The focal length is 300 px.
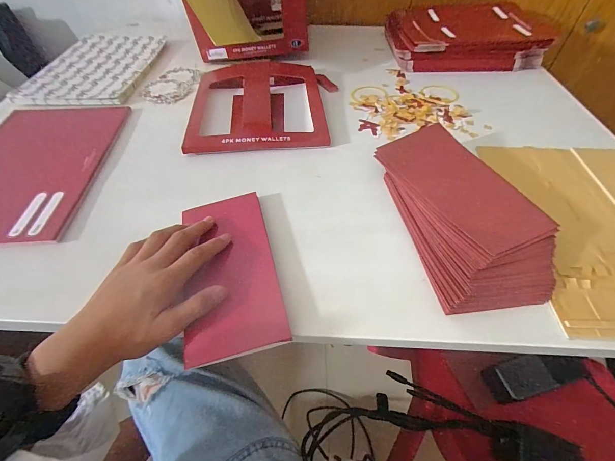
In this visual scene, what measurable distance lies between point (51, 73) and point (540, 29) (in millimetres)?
1036

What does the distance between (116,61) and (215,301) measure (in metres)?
0.554

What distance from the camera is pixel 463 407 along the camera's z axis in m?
0.449

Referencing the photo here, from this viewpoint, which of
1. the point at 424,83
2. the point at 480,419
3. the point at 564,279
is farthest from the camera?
the point at 424,83

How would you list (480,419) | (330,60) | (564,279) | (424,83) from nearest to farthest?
(564,279) → (480,419) → (424,83) → (330,60)

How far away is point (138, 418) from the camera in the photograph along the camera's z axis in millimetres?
339

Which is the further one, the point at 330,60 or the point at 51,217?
the point at 330,60

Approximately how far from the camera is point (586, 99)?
878mm

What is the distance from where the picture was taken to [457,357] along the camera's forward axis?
1.579ft

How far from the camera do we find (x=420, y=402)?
0.470 metres

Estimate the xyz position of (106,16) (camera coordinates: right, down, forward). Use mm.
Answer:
(-464, -493, 694)

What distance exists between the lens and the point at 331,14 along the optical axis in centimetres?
70.0

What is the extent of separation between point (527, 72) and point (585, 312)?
1.583 feet

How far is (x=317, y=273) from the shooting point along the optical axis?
282mm

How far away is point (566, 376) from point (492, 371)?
0.338 ft

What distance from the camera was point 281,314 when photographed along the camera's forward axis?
0.252m

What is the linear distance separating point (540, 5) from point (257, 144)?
0.768 metres

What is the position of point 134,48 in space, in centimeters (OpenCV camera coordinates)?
(-34.3, -36.0, 59.4)

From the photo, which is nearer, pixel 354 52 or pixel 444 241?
pixel 444 241

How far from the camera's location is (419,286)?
274 mm

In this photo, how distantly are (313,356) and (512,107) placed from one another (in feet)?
2.150

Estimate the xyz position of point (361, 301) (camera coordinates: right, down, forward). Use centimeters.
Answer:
(4.8, 6.4, 26.7)
